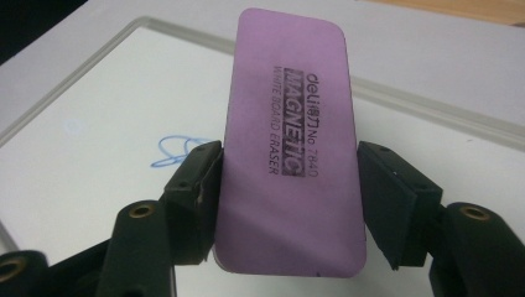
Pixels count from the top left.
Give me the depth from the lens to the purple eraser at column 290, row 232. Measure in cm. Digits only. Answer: 8.5
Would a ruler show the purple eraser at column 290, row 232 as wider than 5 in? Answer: No.
